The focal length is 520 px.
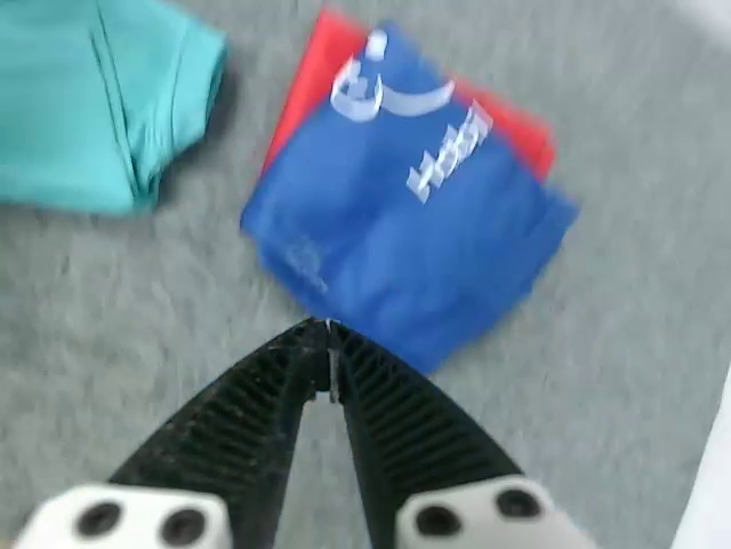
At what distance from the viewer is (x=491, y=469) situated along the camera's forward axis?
0.285 feet

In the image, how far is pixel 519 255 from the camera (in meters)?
0.318

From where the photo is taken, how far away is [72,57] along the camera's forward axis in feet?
0.877

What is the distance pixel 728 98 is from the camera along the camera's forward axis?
1.347 ft

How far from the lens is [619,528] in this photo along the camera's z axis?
396 millimetres

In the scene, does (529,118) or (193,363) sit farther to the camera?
(529,118)

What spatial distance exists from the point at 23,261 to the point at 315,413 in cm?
17.9

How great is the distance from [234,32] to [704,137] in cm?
35.7

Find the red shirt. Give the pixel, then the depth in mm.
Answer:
[306, 97], 295 mm

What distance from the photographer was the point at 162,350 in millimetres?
287

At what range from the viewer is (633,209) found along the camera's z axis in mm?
386

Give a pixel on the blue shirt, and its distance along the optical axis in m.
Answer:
(400, 240), 0.289 m

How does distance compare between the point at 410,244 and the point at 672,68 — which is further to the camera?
the point at 672,68

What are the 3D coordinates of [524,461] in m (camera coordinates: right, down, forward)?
(0.117, 0.138, 0.368)

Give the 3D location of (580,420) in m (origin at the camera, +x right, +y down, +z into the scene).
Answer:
(0.162, 0.112, 0.381)

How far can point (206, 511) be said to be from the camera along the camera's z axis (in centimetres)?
7.4

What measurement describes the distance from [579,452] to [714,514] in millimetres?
154

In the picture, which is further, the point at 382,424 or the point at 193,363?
the point at 193,363

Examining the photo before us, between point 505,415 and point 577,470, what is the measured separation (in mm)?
77
